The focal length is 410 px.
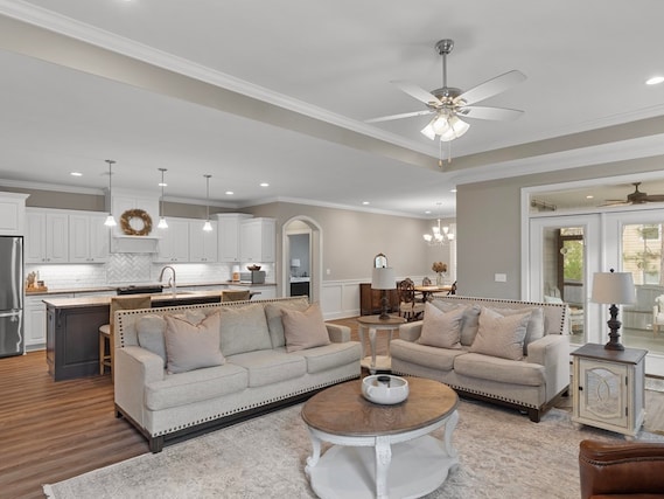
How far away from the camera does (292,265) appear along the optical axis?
37.7 feet

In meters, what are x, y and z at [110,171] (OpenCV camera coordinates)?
(-3.16, -1.12, 5.94)

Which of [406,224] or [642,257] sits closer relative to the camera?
[642,257]

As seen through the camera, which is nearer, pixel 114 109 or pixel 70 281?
pixel 114 109

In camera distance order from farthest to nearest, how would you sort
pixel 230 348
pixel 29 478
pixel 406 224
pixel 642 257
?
pixel 406 224 > pixel 642 257 > pixel 230 348 > pixel 29 478

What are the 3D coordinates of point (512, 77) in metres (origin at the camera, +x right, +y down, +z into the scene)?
(1.06, -1.00, 2.41)

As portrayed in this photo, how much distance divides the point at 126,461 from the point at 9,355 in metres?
4.47

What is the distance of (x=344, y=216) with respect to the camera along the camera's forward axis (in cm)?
954

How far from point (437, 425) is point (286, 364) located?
5.38ft

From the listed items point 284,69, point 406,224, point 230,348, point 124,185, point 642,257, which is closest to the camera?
point 284,69

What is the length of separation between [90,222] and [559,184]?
7352 mm

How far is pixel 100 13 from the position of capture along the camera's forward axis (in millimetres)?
2589

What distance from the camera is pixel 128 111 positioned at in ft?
11.8

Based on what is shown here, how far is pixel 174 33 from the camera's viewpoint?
2812 millimetres

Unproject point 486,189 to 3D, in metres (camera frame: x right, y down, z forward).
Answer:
(2.25, -0.87, 6.03)

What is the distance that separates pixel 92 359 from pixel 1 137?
2624mm

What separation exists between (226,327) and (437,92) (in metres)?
2.73

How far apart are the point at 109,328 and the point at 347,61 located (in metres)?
3.93

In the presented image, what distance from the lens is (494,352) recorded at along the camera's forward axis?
3.79 m

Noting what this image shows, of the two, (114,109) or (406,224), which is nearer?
(114,109)

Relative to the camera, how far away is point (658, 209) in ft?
15.1

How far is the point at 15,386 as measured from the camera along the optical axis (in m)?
4.60

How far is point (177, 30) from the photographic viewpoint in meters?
2.78
